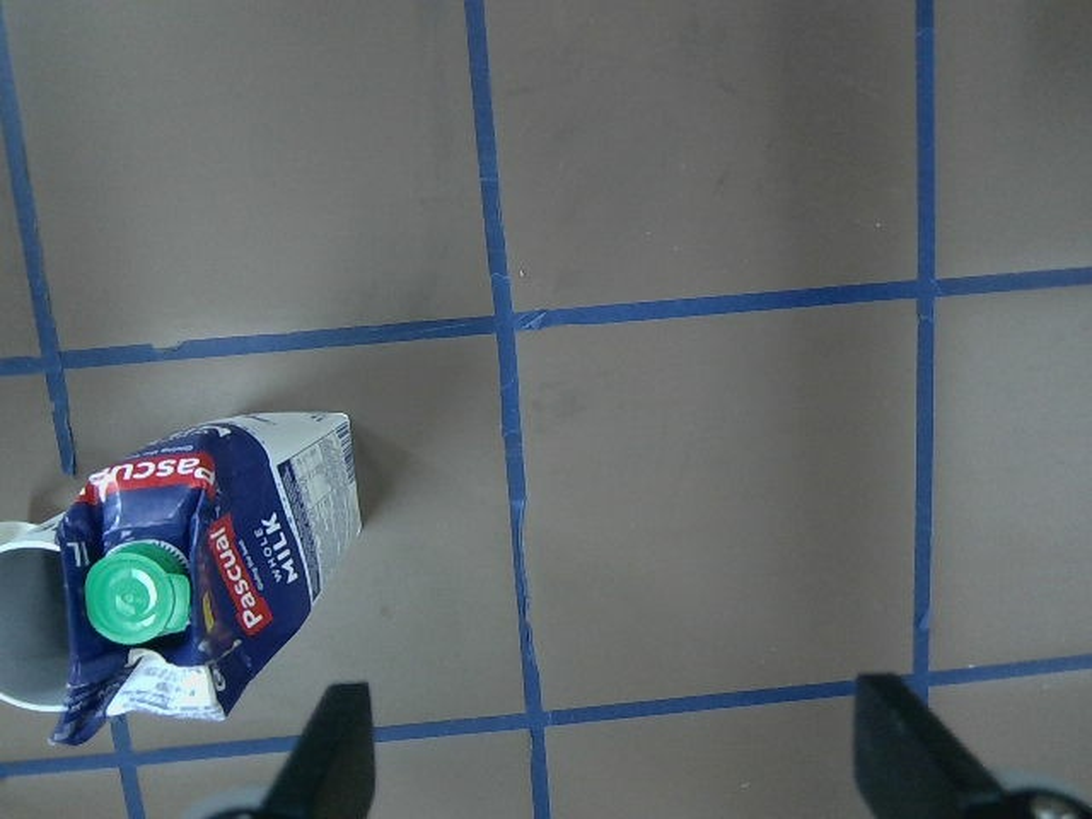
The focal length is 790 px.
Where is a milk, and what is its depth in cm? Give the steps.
Pixel: (205, 574)
Edges: (182, 430), (218, 719)
Size in the image = sqrt((218 - 182)^2 + (719 - 430)^2) = 291 px
Real size ≈ 10.7 cm
Depth = focal length * real size / size in the image = 790 * 10.7 / 291 = 29.0 cm
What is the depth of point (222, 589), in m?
0.277
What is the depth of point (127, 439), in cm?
43.3
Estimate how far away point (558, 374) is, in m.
0.439
